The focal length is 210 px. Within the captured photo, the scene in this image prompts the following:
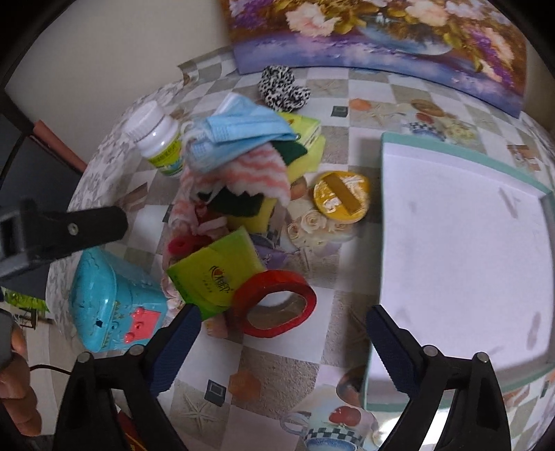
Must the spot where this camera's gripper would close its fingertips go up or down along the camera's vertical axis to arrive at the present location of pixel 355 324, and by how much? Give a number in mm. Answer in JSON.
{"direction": "down", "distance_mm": 27}

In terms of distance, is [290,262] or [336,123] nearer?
[290,262]

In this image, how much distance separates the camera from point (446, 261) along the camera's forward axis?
0.472ft

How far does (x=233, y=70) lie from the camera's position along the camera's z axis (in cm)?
33.9

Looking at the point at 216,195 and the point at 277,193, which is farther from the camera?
the point at 216,195

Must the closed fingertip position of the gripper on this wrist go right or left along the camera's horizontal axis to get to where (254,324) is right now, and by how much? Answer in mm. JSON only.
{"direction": "left", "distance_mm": 24}

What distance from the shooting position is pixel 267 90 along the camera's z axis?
0.225 meters

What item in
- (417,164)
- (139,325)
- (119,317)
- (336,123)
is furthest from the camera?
(336,123)

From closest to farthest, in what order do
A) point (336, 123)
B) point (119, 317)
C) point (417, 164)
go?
1. point (119, 317)
2. point (417, 164)
3. point (336, 123)

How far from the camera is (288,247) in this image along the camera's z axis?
7.30 inches

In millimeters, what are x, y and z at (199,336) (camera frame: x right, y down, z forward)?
(-77, 87, 177)

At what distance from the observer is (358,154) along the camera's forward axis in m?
0.199

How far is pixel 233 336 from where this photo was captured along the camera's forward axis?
0.560 feet

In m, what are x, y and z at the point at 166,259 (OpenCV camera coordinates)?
(-0.095, 0.013, 0.158)

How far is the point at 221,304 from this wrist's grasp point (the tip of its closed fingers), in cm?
4.6

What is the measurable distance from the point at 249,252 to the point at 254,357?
0.303 ft

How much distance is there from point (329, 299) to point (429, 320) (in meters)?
0.089

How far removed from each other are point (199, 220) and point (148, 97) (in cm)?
61.4

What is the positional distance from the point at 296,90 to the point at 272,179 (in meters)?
0.165

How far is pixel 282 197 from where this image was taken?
140 mm

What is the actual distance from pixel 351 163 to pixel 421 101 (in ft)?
0.595

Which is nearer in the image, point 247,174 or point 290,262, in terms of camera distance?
point 247,174

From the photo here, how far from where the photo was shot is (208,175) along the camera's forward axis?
155 millimetres

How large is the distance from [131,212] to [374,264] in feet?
1.044

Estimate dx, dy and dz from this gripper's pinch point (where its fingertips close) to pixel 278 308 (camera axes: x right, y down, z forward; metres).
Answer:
(-0.004, 0.017, 0.041)

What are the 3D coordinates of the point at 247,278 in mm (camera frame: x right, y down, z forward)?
(-23, 23, 140)

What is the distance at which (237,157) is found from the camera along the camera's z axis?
146mm
